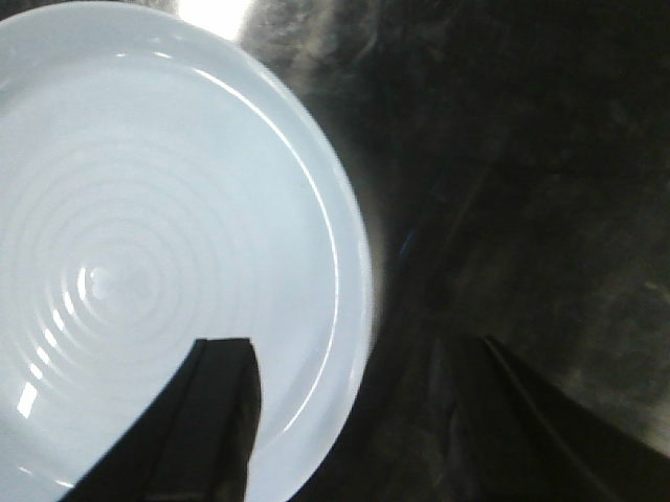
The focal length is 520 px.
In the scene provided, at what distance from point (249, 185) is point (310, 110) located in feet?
0.115

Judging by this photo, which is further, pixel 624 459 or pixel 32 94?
pixel 32 94

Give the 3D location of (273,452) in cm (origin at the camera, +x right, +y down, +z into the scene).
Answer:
(-2.2, 7.8, 18.6)

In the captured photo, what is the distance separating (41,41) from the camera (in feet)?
0.613

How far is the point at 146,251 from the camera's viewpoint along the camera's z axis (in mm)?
192

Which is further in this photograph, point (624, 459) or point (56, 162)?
point (56, 162)

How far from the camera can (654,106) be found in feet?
0.567

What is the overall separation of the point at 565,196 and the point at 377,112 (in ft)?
0.232

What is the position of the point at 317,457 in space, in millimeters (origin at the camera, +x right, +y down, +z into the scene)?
(-6, 78, 181)

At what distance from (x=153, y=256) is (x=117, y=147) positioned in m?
0.042

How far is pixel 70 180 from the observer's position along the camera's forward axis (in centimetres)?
19.6

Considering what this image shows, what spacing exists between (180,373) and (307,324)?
9.1 centimetres

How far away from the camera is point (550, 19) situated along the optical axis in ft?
0.578

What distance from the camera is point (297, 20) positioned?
0.189 meters

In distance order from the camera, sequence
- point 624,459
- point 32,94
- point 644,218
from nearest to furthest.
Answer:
point 624,459 → point 644,218 → point 32,94

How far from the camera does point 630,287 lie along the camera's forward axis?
17.6 centimetres

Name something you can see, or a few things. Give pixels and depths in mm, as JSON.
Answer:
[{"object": "top plate", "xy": [137, 252], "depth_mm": 193}]

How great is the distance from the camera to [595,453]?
0.070 m
